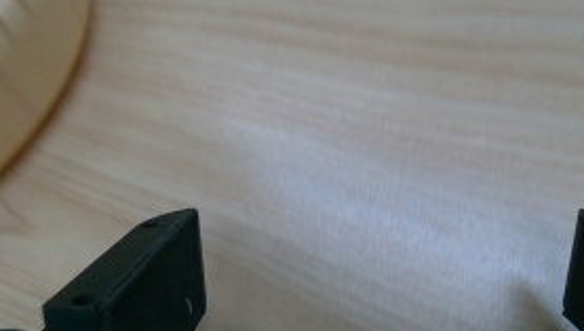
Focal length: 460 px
Query: From this vantage point, how far off is the surface at (515, 41)? Round it.
Result: 14cm
Query: From the camera, how far is the surface at (76, 165)? Round it.
Result: 14cm
Query: What's the range from the camera to the surface at (530, 41)? Round it.
Result: 14cm
Query: From the camera's point of view, which is nearer: the surface at (313, 279) or the surface at (112, 93)?
Result: the surface at (313, 279)
Query: How far do you reckon the surface at (146, 277) is from the surface at (530, 41)? Round it.
Result: 13cm
Query: distance camera the surface at (146, 277)
Round it.
Result: 7cm
